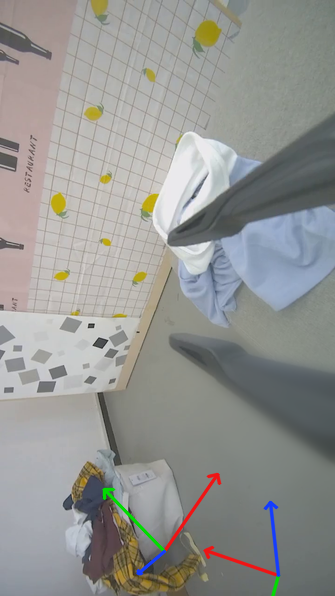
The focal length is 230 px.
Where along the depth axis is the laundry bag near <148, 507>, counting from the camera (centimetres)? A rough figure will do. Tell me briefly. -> 88 centimetres.
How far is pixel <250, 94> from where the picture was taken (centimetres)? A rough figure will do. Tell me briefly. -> Depth: 33 centimetres.
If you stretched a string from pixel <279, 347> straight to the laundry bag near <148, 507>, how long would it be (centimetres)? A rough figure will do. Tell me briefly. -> The distance is about 100 centimetres.
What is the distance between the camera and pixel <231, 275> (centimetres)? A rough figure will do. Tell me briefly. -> Approximately 33 centimetres.
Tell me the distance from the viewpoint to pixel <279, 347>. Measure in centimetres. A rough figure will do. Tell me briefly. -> That's 29 centimetres.
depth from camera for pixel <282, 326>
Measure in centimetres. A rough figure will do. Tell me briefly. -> Roughly 29 centimetres from the viewpoint.
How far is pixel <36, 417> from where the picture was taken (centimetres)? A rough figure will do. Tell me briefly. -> Close to 154 centimetres.
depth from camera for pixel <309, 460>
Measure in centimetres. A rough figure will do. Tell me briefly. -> I'd say 57 centimetres.
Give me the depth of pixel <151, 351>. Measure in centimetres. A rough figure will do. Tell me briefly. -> It's about 131 centimetres away.
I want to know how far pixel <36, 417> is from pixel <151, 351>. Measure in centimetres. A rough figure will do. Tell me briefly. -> Just about 98 centimetres.
